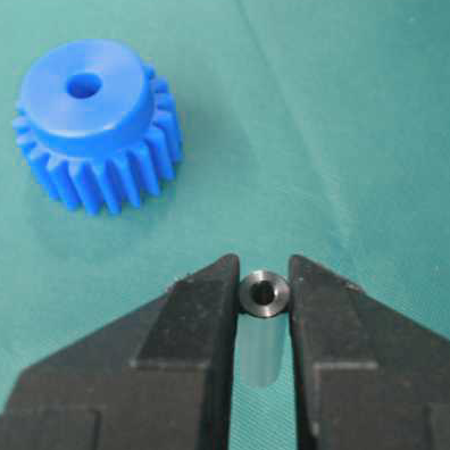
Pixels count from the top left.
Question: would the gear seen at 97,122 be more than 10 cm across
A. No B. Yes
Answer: A

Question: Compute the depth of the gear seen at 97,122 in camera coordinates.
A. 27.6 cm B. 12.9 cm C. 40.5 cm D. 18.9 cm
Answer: A

